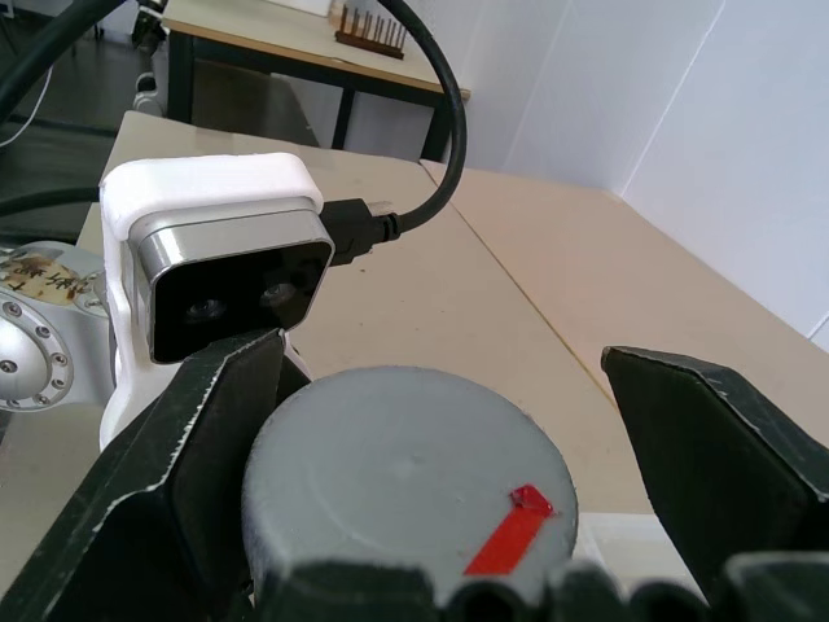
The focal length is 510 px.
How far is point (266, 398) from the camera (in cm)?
8.9
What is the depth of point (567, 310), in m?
0.51
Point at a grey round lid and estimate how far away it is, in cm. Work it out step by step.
Position in the image: (386, 465)
Endpoints: (248, 466), (575, 503)
Apparent span = sqrt((575 - 248)**2 + (503 - 466)**2) = 329 px
True span ~ 4.3 cm
Distance from the camera = focal length * true span / apparent span = 510 * 4.3 / 329 = 6.7 cm
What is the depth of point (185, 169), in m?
0.11
